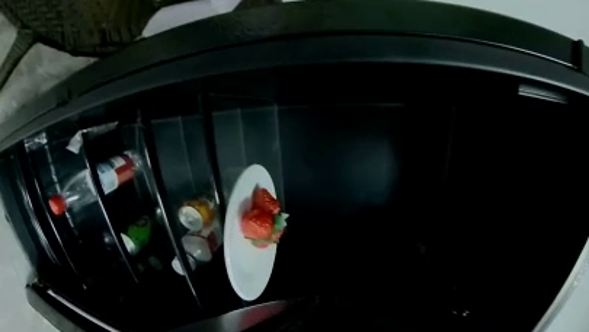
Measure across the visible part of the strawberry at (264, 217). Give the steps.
True size ≈ 5.7 cm
Edge pixels: (252, 243), (275, 197)
Apparent size = √((275 − 252)² + (243 − 197)²) = 51 px
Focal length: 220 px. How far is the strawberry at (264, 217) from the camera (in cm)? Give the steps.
Depth = focal length × true size / apparent size = 220 × 5.7 / 51 = 24.6 cm
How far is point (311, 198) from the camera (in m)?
0.450
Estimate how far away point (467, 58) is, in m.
0.092
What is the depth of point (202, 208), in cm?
40.2
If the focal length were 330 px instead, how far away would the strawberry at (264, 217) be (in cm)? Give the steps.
Depth = focal length × true size / apparent size = 330 × 5.7 / 51 = 36.9 cm
